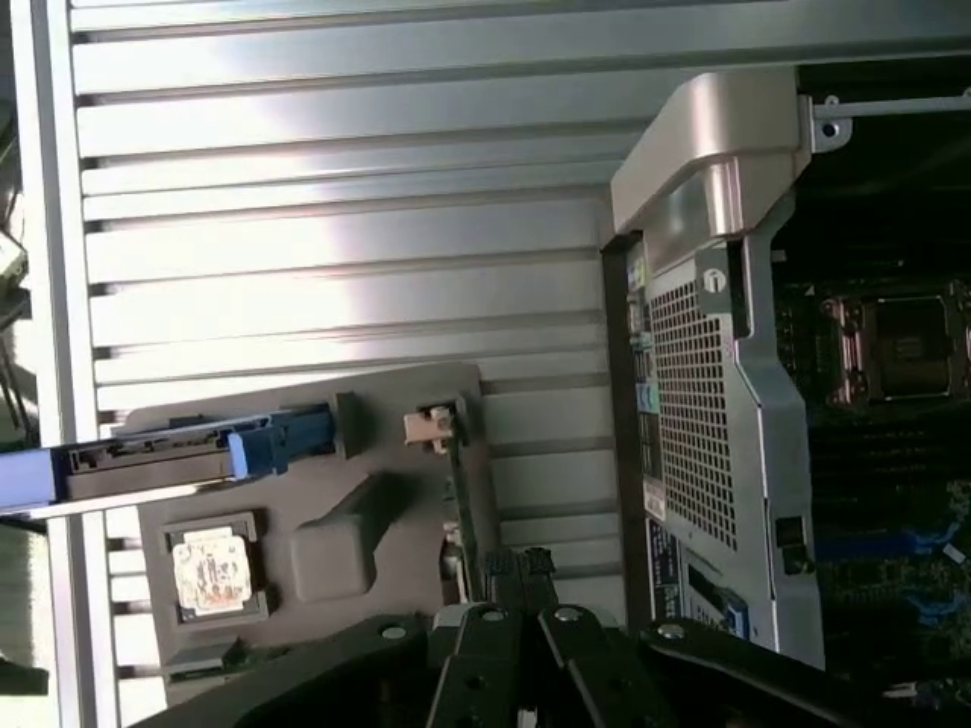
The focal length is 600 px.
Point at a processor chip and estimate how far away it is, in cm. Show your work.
Position in the image: (210, 564)
Endpoints: (206, 530), (217, 613)
Size in the image = √((217 − 206)² + (613 − 530)²) = 84 px
Physical size ≈ 4.9 cm
Distance = focal length × physical size / size in the image = 600 × 4.9 / 84 = 35.0 cm
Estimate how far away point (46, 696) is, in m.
0.370
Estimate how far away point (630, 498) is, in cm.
35.6
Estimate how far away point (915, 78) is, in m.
0.209
